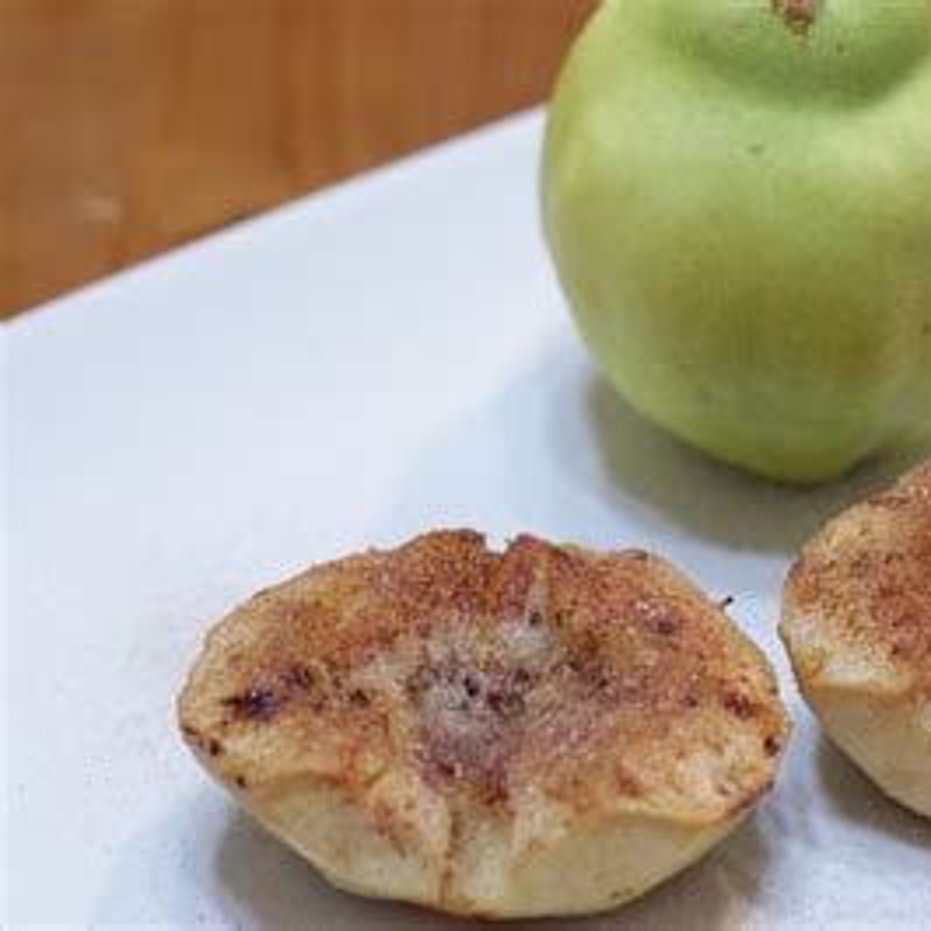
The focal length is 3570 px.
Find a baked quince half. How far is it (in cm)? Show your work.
Location: (488, 722)
Opposite edges: (180, 708), (782, 736)
Size in pixels = √((782 - 180)² + (736 - 708)²) = 603 px
Real size ≈ 7.7 cm
Distance from the camera = focal length × real size / size in pixels = 3570 × 7.7 / 603 = 45.6 cm
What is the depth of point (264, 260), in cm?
57.3
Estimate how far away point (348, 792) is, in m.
0.443
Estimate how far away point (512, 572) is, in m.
0.480
